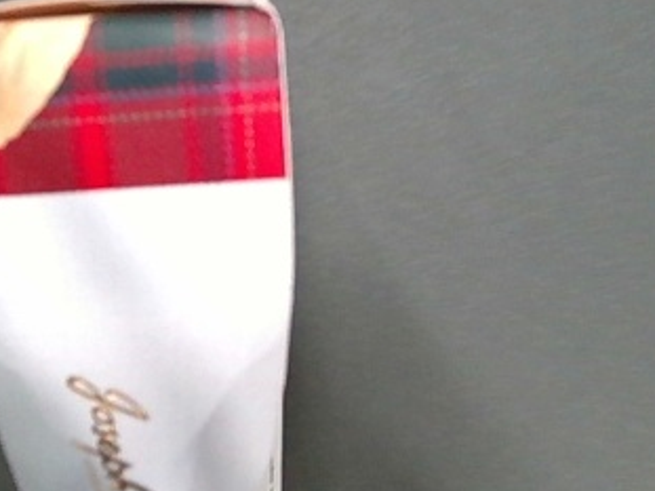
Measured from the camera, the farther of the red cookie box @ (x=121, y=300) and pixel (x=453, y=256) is pixel (x=453, y=256).
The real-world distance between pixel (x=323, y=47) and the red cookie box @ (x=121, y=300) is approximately 10.2 cm.
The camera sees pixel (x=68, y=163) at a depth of 9.1 cm.
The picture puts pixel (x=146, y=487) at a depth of 9.4 cm.
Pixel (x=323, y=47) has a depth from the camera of 17.9 cm.
